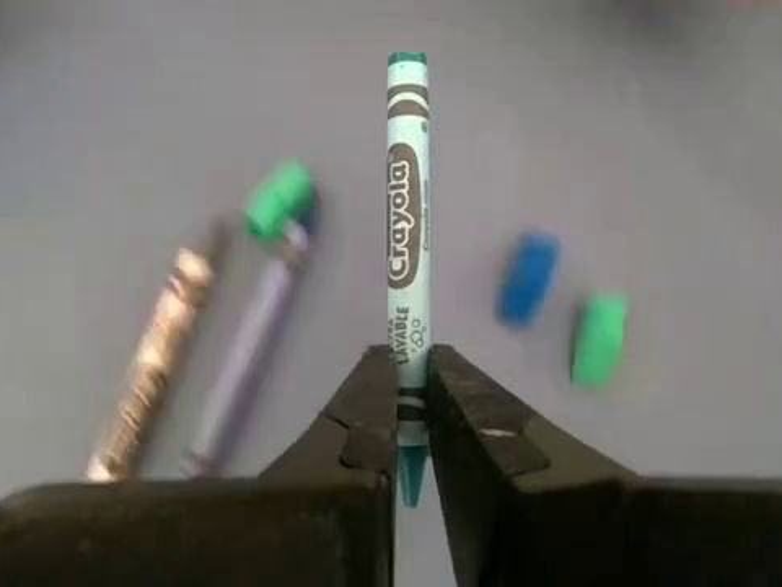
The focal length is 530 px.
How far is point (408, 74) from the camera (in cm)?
10.6
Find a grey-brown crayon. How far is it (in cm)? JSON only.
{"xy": [153, 374], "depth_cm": 14.1}
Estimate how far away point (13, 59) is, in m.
0.160
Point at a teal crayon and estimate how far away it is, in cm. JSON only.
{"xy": [404, 229], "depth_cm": 10.5}
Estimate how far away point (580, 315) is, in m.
0.147
